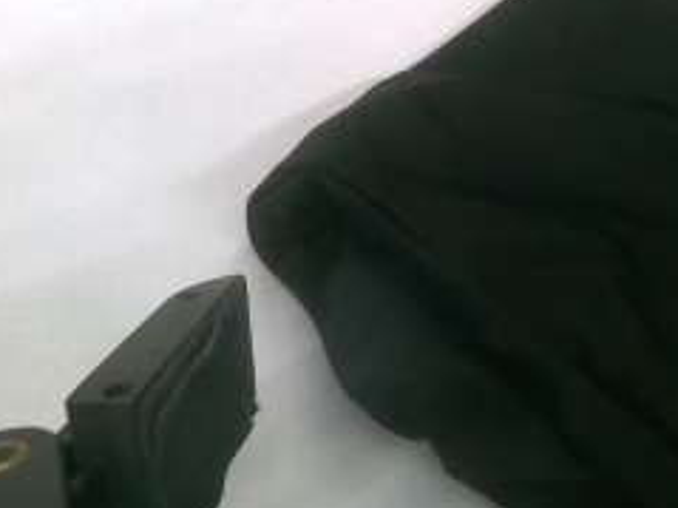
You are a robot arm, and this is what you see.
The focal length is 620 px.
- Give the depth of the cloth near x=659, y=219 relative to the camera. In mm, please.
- 158 millimeters
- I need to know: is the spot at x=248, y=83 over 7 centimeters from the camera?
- Yep
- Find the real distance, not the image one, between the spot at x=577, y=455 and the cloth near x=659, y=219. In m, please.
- 0.075 meters
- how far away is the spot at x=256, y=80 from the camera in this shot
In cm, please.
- 16.6 centimeters
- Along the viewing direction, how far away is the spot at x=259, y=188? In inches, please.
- 6.0 inches
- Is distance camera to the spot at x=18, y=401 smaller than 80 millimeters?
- Nope
